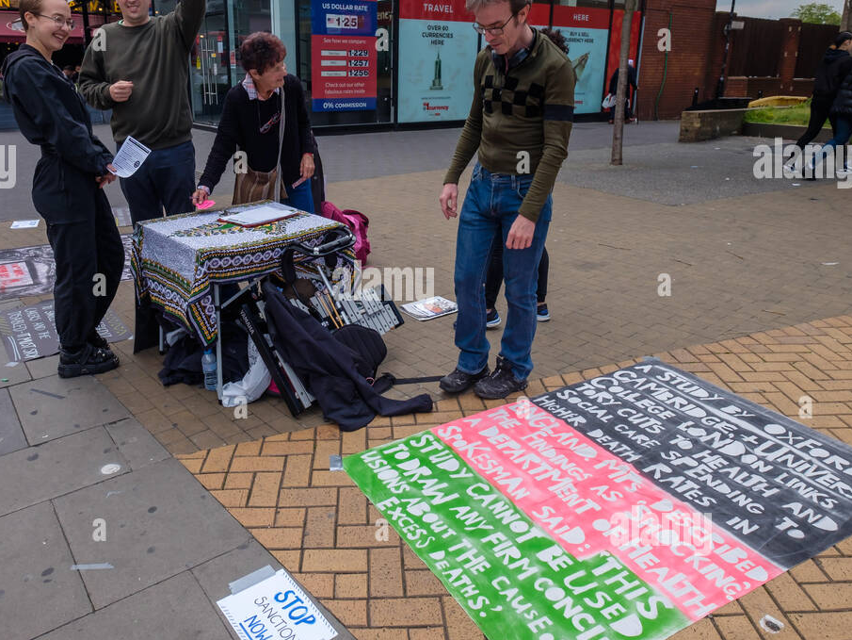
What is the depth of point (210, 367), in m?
3.953
